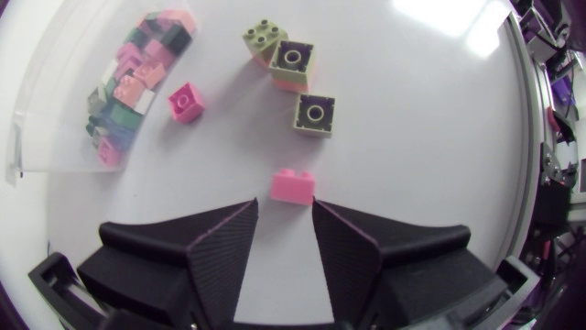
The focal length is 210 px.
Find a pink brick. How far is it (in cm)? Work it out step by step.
Position in the image: (291, 189)
Opposite edges: (272, 182), (313, 190)
Size in pixels = sqrt((313 - 272)^2 + (190 - 182)^2) = 42 px
Actual size ≈ 3.1 cm
Distance from the camera = focal length * actual size / size in pixels = 210 * 3.1 / 42 = 15.5 cm
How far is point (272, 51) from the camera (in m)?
0.176
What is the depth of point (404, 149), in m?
0.168
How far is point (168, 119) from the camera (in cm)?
21.6
